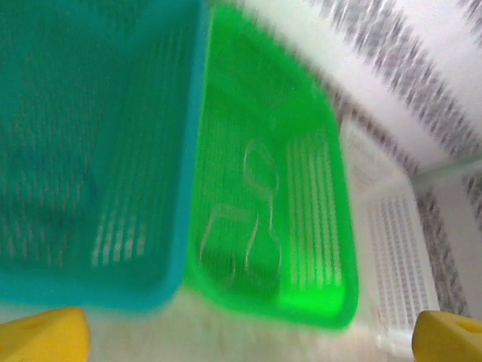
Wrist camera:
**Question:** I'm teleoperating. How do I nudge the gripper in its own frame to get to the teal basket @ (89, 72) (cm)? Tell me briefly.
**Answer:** About 16.8 centimetres left, 3.5 centimetres up and 30.7 centimetres forward.

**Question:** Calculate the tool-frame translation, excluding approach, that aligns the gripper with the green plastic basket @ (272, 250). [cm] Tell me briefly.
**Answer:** Move 3.0 centimetres right and 19.7 centimetres down.

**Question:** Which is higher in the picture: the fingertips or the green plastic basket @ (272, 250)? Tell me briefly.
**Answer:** In the picture, the green plastic basket @ (272, 250) appears higher than the fingertips.

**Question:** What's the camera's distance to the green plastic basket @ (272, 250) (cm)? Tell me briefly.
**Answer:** Looks like 47.2 centimetres.

